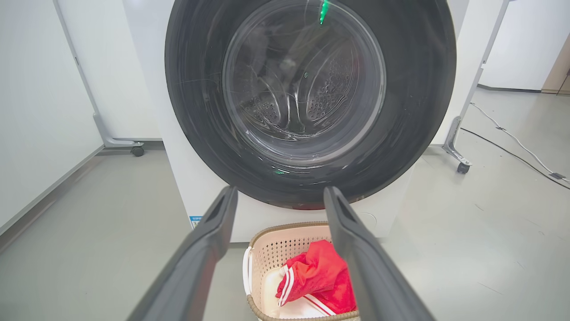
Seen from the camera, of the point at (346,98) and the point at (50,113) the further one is the point at (50,113).
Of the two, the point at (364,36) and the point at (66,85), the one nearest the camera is the point at (364,36).
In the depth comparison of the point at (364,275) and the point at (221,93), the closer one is the point at (364,275).
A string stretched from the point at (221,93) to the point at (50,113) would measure 0.724 m.
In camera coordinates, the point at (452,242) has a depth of 0.668 m.
